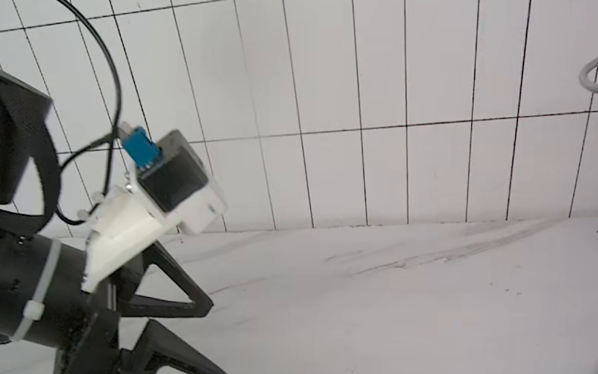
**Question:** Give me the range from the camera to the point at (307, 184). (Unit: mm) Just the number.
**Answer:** 699

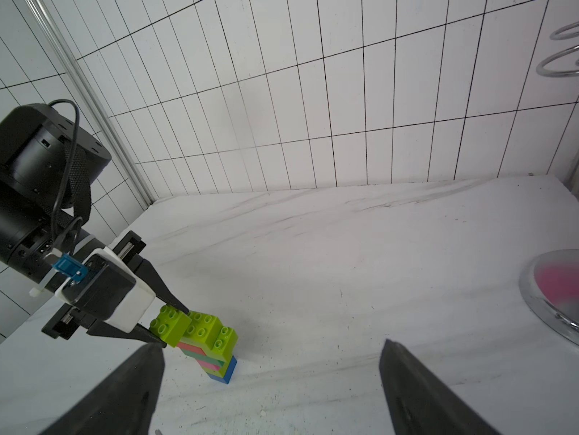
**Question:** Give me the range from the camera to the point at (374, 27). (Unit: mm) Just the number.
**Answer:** 475

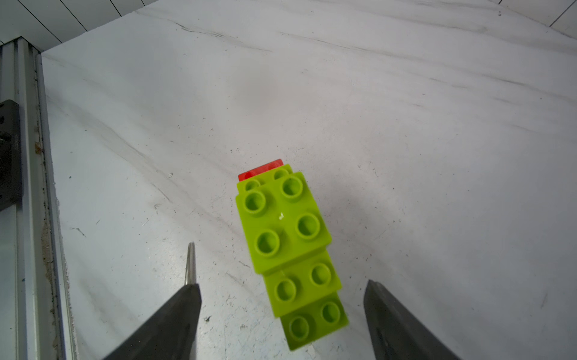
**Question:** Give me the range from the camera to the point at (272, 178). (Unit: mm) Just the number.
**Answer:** 110

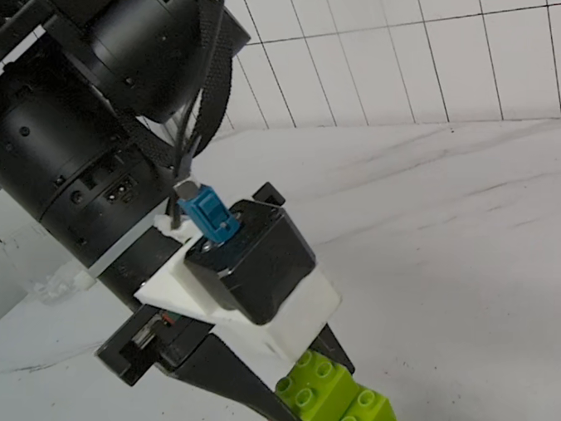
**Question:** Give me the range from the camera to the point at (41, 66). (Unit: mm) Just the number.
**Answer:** 280

